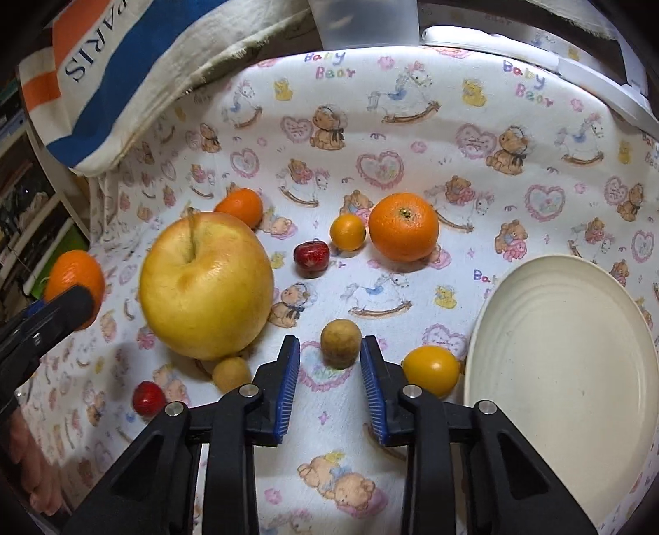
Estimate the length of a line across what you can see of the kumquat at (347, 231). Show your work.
True size: about 2.9 cm
Edge pixels: (347, 213), (347, 251)
Apparent size = 251 - 213 = 38 px
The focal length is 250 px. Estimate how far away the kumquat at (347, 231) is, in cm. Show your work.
Distance = focal length * true size / apparent size = 250 * 2.9 / 38 = 19.1 cm
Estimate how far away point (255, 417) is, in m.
0.069
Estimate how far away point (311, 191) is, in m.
0.215
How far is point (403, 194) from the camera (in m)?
0.163
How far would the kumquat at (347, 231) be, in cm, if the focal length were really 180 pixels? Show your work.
Distance = focal length * true size / apparent size = 180 * 2.9 / 38 = 13.7 cm
